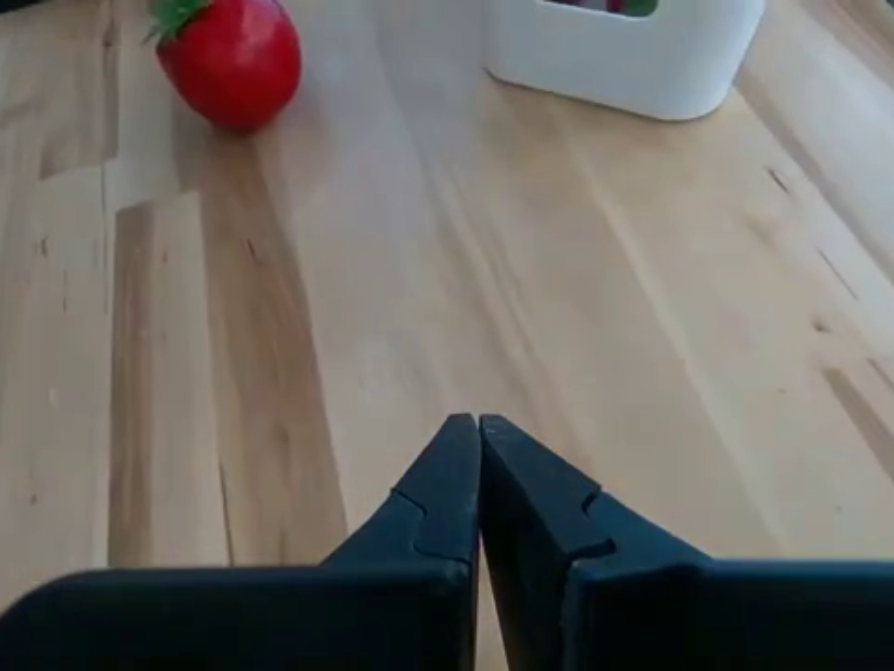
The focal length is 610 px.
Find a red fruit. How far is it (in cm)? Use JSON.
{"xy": [228, 47], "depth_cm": 26.7}
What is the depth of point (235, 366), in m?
0.248
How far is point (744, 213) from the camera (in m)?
0.253
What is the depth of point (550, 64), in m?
0.291
